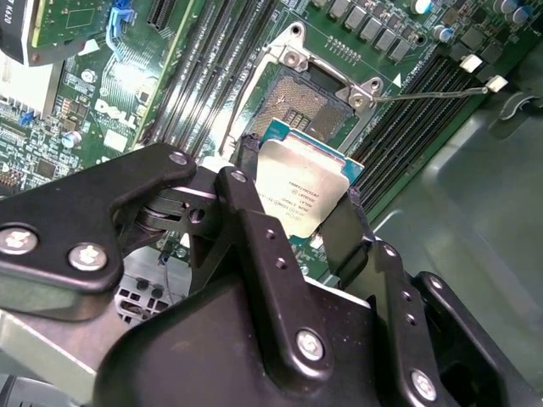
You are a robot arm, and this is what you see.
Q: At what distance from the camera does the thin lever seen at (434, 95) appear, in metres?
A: It's roughly 0.196 m from the lens.
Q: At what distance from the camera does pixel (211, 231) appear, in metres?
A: It's roughly 0.111 m from the lens.
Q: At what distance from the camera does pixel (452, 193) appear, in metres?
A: It's roughly 0.198 m from the lens.
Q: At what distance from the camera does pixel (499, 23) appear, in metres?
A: It's roughly 0.180 m from the lens.
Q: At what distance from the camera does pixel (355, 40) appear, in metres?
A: It's roughly 0.185 m from the lens.
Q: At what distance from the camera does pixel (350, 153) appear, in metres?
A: It's roughly 0.221 m from the lens.
